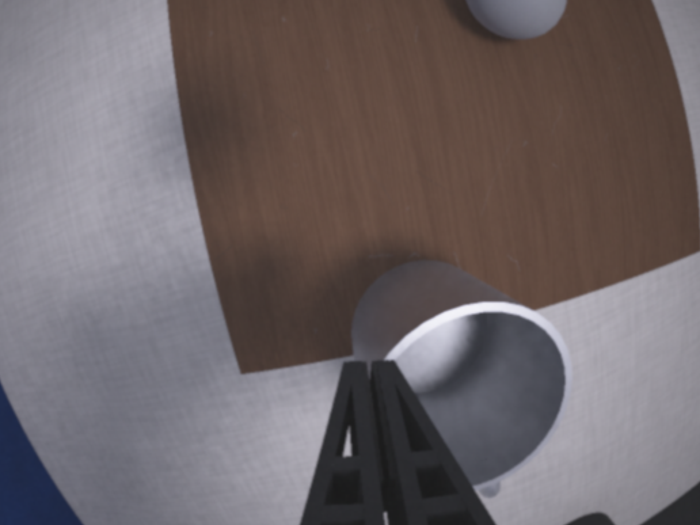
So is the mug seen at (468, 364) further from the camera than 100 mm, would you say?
yes
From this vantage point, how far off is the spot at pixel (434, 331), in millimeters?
approx. 207 mm
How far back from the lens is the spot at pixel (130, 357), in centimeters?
approx. 20.8 cm
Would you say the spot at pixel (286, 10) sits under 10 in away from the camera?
yes
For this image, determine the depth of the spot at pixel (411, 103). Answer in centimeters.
approx. 19.1 cm
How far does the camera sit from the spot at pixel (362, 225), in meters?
approx. 0.200 m
